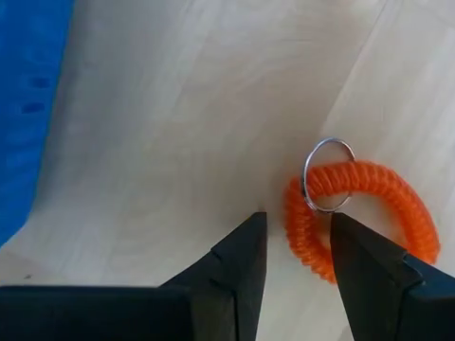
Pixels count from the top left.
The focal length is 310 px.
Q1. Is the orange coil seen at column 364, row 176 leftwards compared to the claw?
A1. no

